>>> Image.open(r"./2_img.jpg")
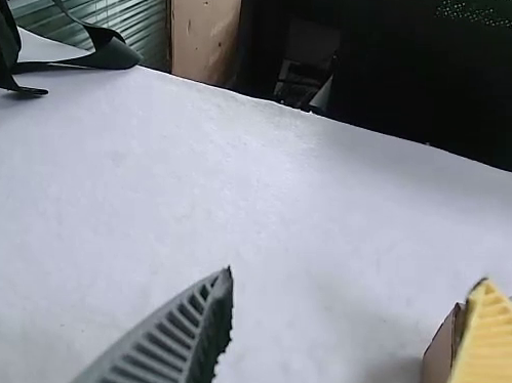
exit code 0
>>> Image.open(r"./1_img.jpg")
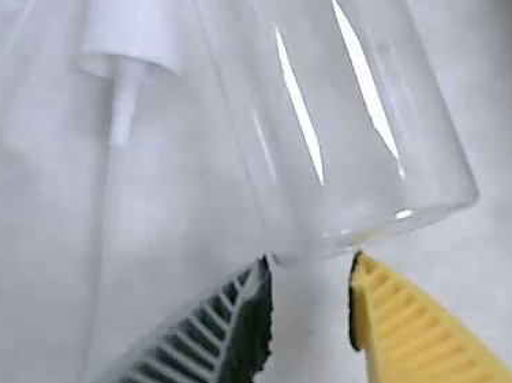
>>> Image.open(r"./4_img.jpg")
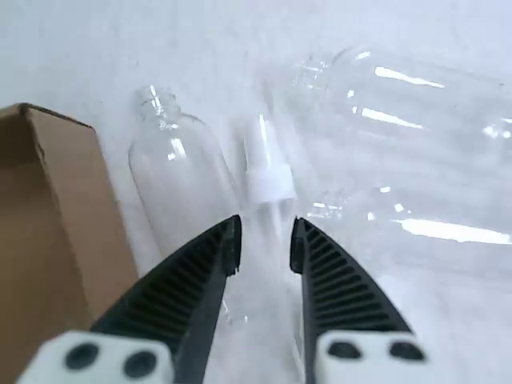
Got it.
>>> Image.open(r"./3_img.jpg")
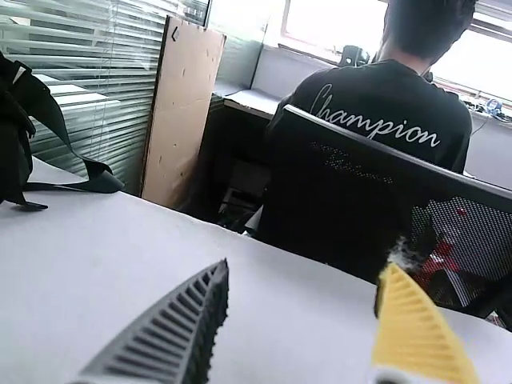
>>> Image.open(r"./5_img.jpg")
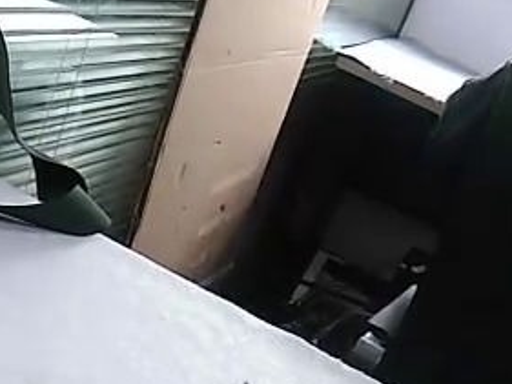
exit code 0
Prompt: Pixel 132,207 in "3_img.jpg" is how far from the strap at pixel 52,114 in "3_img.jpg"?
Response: Approximately 6.3 inches

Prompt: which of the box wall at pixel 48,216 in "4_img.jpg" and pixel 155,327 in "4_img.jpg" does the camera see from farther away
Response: The box wall at pixel 48,216 in "4_img.jpg"

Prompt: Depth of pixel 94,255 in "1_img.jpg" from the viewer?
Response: Approximately 6.0 inches

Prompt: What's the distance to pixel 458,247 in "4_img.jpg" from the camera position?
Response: Approximately 6.8 inches

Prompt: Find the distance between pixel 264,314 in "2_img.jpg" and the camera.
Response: Approximately 11.3 inches

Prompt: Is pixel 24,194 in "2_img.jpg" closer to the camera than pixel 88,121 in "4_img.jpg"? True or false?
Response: False

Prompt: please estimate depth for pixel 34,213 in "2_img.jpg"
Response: Approximately 12.9 inches

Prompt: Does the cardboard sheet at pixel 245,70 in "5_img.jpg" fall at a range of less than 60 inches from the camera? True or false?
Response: True

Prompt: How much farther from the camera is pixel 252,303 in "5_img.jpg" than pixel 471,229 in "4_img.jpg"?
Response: 67.4 inches

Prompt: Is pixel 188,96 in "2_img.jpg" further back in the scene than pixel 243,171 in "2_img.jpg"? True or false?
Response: True

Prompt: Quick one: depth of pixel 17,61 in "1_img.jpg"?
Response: Approximately 6.5 inches

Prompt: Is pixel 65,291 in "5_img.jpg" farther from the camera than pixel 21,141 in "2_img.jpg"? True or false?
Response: True

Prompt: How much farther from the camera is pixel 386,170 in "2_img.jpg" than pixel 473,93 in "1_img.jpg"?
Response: 10.8 inches

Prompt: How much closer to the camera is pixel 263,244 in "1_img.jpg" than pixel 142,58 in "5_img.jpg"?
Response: 34.3 inches

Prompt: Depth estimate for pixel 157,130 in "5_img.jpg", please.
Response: Approximately 44.0 inches

